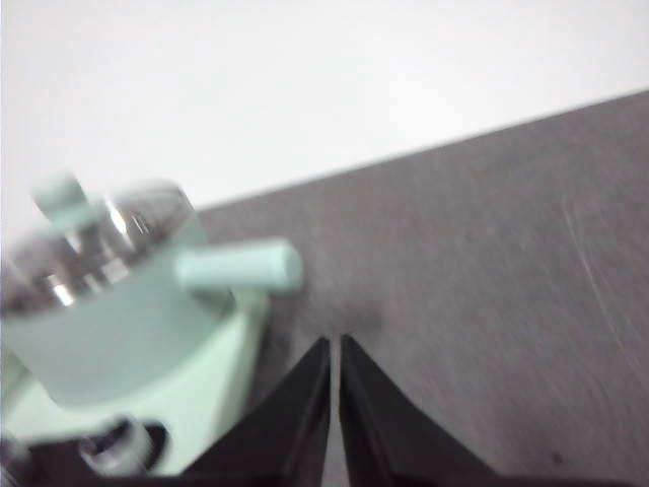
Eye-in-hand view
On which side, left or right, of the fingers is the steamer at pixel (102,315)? left
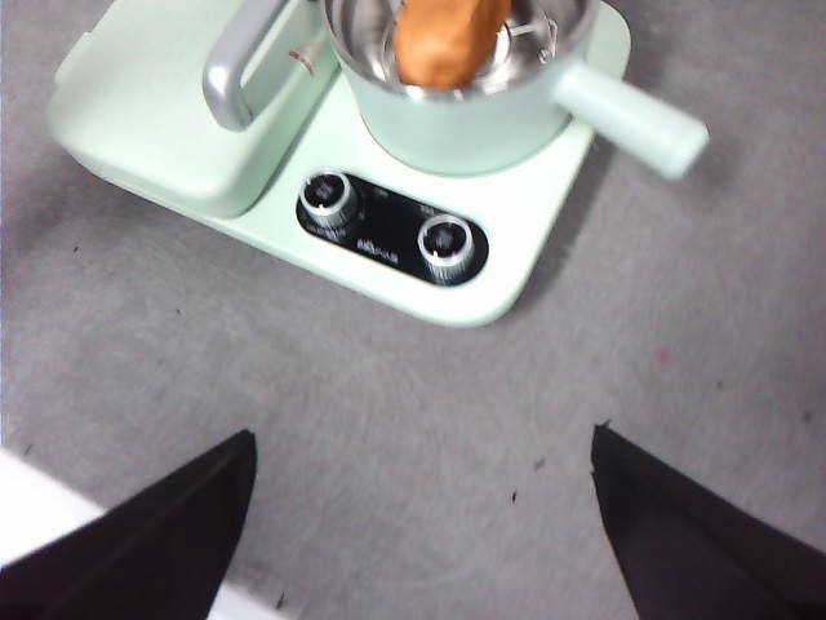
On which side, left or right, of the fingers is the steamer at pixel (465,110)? right
